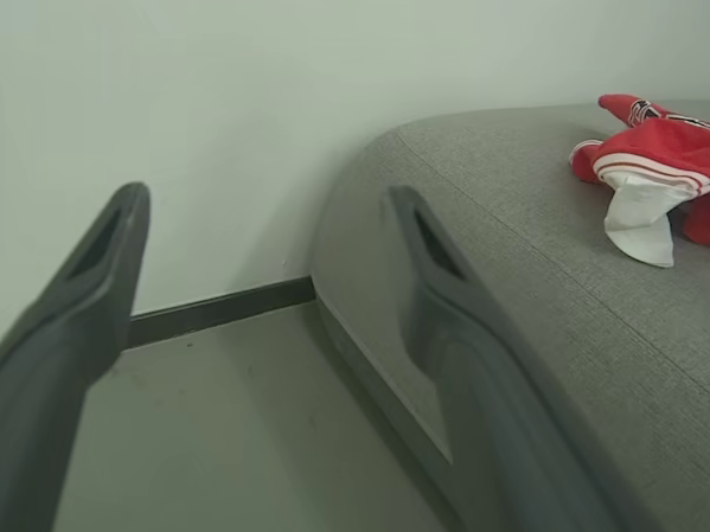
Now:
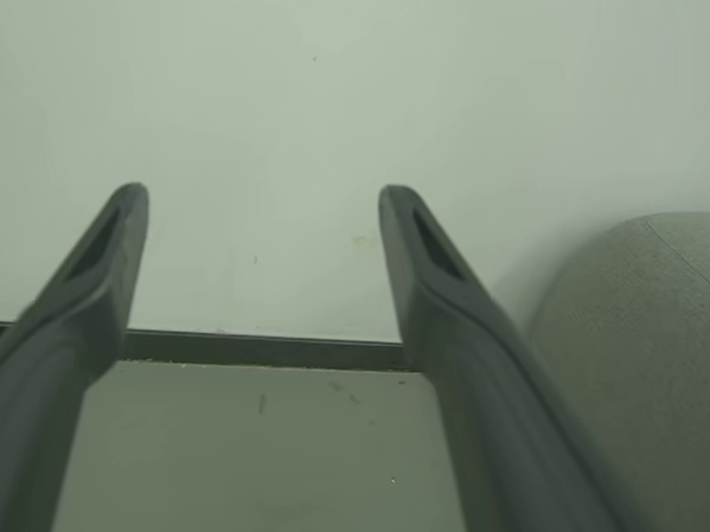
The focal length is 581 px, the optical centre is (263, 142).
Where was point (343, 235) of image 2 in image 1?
[84, 210]
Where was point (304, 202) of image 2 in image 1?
[24, 183]
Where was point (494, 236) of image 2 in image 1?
[255, 174]
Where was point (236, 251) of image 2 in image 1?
out of view
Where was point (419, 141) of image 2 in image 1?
[150, 87]
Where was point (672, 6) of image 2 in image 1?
out of view
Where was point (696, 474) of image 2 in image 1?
hidden
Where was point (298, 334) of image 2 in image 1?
hidden
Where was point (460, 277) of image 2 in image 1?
on the gripper
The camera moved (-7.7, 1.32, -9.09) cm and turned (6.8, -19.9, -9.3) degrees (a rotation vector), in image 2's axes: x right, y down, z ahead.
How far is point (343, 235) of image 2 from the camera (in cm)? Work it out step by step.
Same point in image 1: (84, 210)
Lens distortion: small
Without the rotation = (84, 210) rotated by (-6.8, 19.9, 9.3) degrees = (275, 264)
Disparity in x = 275 - 343 = -68 px
Pixels from centre = 275 - 263 = 12 px
Depth = (focal length * move right - pixels from centre * move ahead) / disparity = (581 * (-7.7) - 12 * (-9.09)) / (-68) = (-4473.7 - (-109.08)) / (-68) = -4364.62 / (-68) = 64.2 cm
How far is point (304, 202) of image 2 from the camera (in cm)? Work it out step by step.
Same point in image 1: (24, 183)
Lens distortion: small
Without the rotation = (24, 183) rotated by (-6.8, 19.9, 9.3) degrees = (227, 227)
Disparity in x = 227 - 304 = -77 px
Pixels from centre = 227 - 263 = -36 px
Depth = (focal length * move right - pixels from centre * move ahead) / disparity = (581 * (-7.7) - (-36) * (-9.09)) / (-77) = (-4473.7 - 327.24) / (-77) = -4800.94 / (-77) = 62.3 cm
